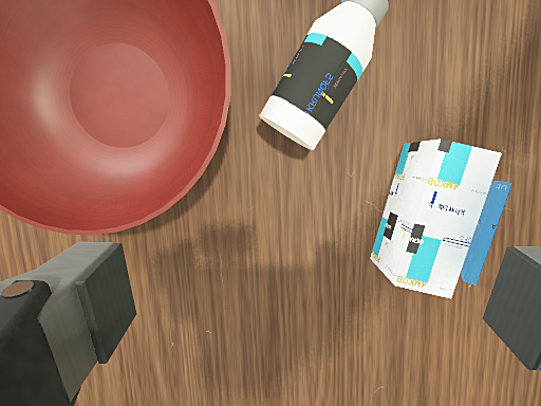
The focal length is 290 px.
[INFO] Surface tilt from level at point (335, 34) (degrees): 14
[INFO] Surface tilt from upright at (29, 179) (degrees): 35
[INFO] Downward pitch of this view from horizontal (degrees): 81
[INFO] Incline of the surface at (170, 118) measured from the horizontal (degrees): 9
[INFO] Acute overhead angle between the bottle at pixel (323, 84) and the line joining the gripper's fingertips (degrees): 59
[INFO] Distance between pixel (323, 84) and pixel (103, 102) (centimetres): 17
